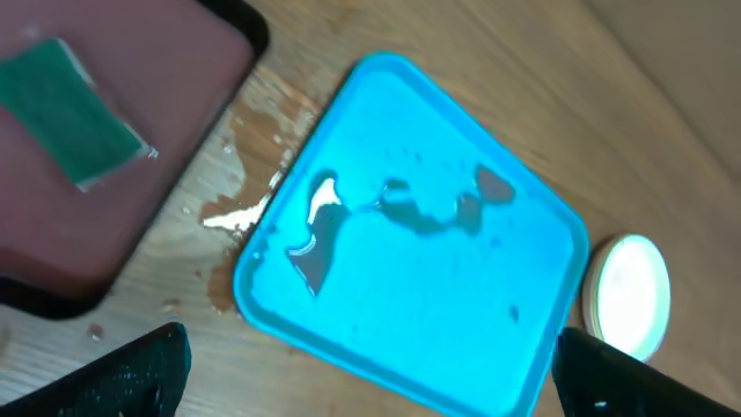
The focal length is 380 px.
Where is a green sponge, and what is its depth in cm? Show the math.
Pixel: (90, 144)
Edges: (35, 137), (94, 91)
Size in the image = √((94 − 35)² + (137 − 91)²) = 75 px
Physical size ≈ 4.8 cm
Depth = focal length × physical size / size in the image = 380 × 4.8 / 75 = 24.3 cm
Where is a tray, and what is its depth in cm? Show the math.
Pixel: (412, 260)
Edges: (364, 376), (486, 132)
Size in the image = √((486 − 364)² + (376 − 132)²) = 273 px
Physical size ≈ 30.4 cm
Depth = focal length × physical size / size in the image = 380 × 30.4 / 273 = 42.3 cm
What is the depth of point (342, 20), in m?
0.383
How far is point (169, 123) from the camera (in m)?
0.307
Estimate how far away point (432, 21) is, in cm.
43.3
